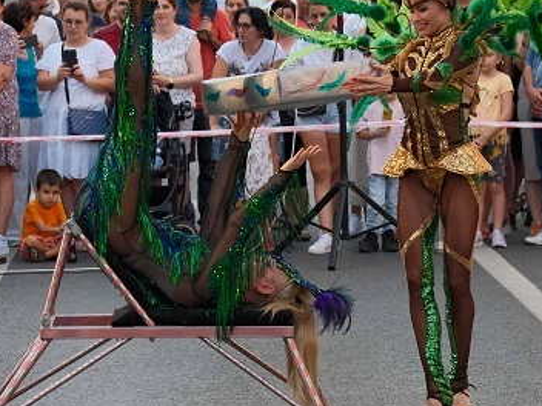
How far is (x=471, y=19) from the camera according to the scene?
359 inches

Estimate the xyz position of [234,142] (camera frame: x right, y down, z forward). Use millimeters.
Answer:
(-153, -257, 8780)

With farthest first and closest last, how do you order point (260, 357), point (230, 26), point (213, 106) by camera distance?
1. point (230, 26)
2. point (260, 357)
3. point (213, 106)

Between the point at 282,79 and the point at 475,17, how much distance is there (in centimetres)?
123

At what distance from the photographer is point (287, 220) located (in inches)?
349

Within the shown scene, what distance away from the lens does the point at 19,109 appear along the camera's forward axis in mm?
16154

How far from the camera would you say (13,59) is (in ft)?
51.4

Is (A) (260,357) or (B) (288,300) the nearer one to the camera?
(B) (288,300)

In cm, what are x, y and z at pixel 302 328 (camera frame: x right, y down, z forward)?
(13, 53, 876)

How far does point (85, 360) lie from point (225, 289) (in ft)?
7.22

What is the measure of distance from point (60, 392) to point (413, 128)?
2.12 meters

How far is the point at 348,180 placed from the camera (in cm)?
1450

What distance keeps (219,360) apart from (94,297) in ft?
8.30

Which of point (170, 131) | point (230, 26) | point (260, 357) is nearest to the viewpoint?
point (260, 357)

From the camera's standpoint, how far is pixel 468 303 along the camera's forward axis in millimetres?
9253

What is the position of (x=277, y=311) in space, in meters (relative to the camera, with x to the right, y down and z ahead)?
(0.03, 0.45, 8.70)

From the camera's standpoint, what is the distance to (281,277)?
8.80 metres

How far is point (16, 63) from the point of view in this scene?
15812 mm

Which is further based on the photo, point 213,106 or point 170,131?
point 170,131

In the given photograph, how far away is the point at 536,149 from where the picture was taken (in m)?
16.1

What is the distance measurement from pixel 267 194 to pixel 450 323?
1.13 metres

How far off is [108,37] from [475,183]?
8.40 m

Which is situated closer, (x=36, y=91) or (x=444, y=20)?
(x=444, y=20)
